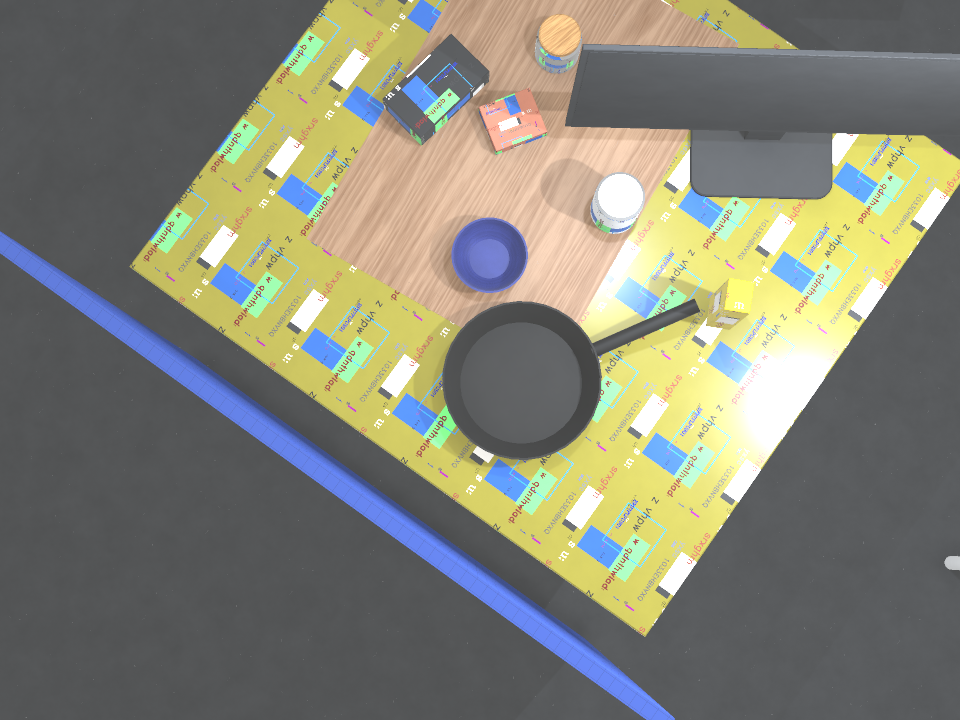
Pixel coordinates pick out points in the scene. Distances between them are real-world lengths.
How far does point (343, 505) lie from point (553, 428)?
97.6cm

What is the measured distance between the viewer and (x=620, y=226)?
2436 mm

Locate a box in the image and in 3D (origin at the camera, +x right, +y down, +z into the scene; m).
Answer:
(436, 89), at (-0.066, -0.412, 2.464)

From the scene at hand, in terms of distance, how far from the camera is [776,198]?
98.51 inches

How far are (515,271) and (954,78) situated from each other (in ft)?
2.325

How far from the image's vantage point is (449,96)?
2.462 metres

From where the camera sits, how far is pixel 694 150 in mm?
2503

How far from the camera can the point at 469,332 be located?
244.9cm

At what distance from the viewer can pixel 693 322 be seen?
2485 mm

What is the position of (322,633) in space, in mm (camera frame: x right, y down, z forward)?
(-322, 559, 3304)

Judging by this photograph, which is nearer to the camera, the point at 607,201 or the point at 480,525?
the point at 607,201

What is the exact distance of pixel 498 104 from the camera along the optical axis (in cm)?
249.1

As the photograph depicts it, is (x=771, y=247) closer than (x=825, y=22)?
Yes

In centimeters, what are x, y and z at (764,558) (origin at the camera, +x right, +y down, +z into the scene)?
(58.5, 40.8, 332.5)

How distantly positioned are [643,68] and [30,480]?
1788 millimetres

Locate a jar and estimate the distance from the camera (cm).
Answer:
(558,43), 243.0 cm

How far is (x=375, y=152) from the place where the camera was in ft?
8.236

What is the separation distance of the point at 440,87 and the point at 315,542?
1.201 m

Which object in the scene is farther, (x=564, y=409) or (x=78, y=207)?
(x=78, y=207)
